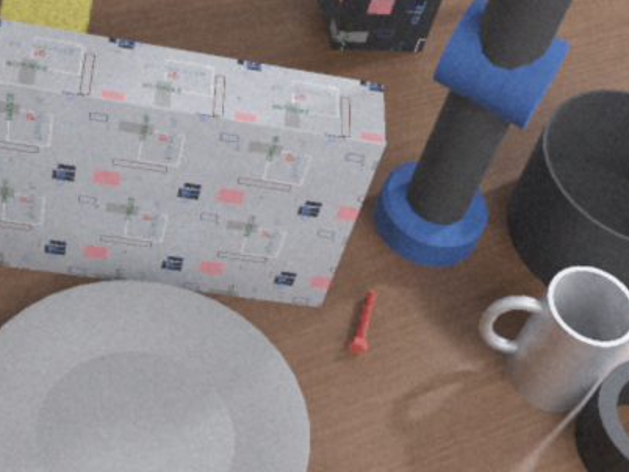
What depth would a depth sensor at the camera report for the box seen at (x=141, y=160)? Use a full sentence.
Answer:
In this image, the depth of the box seen at (x=141, y=160) is roughly 88.6 cm.
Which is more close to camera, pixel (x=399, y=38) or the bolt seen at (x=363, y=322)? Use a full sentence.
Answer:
In the comparison between pixel (x=399, y=38) and the bolt seen at (x=363, y=322), the closer to the camera is the bolt seen at (x=363, y=322).
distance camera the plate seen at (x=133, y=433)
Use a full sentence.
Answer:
The plate seen at (x=133, y=433) lies at roughly 91.3 cm from the camera.
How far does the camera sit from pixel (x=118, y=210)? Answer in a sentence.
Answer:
The distance from the camera to pixel (x=118, y=210) comes out to 92.7 cm.
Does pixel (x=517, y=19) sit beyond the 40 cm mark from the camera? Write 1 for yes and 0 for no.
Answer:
1
